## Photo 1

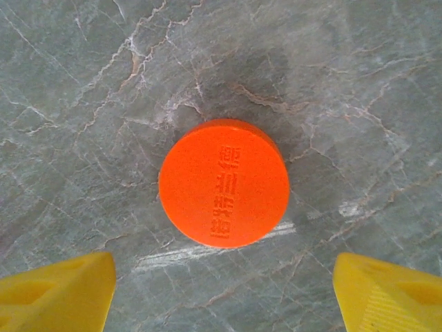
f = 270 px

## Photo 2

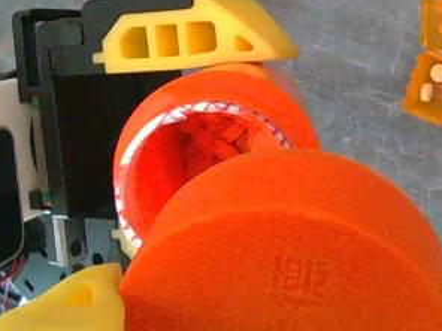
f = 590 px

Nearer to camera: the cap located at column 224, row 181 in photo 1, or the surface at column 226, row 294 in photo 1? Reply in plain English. Between the cap located at column 224, row 181 in photo 1 and the surface at column 226, row 294 in photo 1, the one that comes first in depth is the cap located at column 224, row 181 in photo 1.
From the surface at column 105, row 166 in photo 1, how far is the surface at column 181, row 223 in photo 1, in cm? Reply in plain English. The surface at column 181, row 223 in photo 1 lies at a distance from the surface at column 105, row 166 in photo 1 of about 5 cm.
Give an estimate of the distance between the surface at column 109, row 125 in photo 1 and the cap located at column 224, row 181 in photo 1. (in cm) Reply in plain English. The distance of the surface at column 109, row 125 in photo 1 from the cap located at column 224, row 181 in photo 1 is about 6 cm.
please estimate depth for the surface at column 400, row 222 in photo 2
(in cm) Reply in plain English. Along the camera's viewing axis, the surface at column 400, row 222 in photo 2 is 8 cm out.
